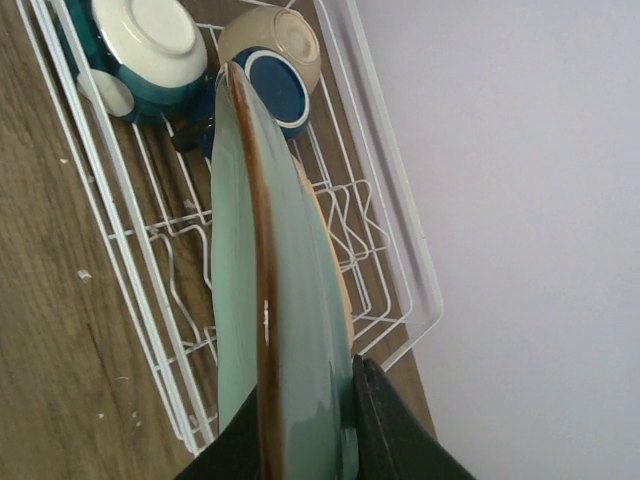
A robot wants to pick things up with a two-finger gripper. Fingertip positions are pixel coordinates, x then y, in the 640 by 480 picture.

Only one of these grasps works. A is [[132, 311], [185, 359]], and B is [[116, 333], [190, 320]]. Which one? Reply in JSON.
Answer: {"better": "B", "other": "finger_hits_object"}

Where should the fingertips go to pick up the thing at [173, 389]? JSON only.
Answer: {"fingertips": [[133, 330], [174, 312]]}

